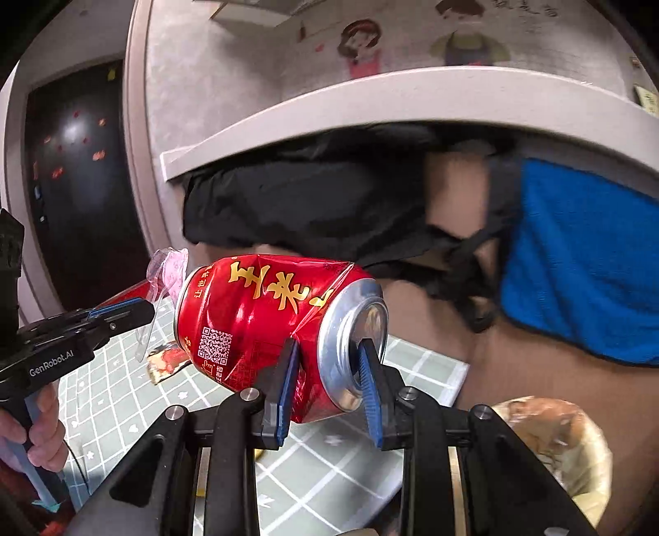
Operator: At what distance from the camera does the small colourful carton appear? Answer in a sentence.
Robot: I can't spot any small colourful carton.
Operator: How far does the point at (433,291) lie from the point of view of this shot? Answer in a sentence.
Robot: From the lens, the point at (433,291) is about 0.257 m away.
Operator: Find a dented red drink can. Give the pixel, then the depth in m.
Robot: (264,322), 0.111 m
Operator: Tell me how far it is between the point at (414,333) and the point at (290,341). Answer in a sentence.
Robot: The vector from the point at (414,333) to the point at (290,341) has a length of 0.263 m.
